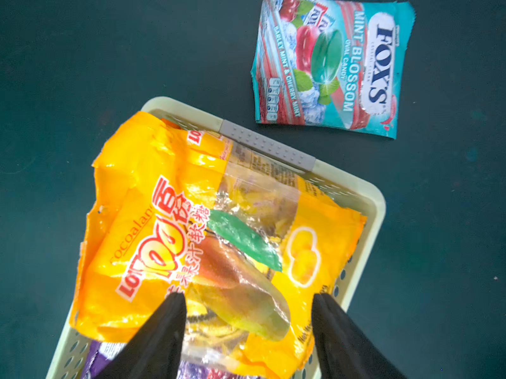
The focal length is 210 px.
sideways alignment to the basket at pixel (374, 202)	right 10.3cm
claw alignment to the yellow bag at pixel (145, 210)	left 6.3cm, up 1.5cm
